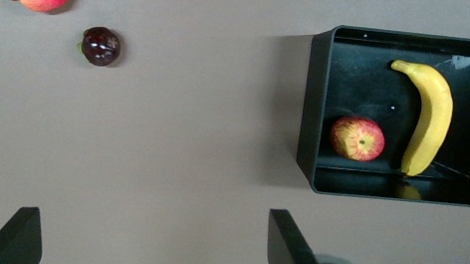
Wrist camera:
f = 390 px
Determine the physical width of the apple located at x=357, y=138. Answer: about 7.7 cm
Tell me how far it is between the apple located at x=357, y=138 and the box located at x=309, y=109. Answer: about 8.3 cm
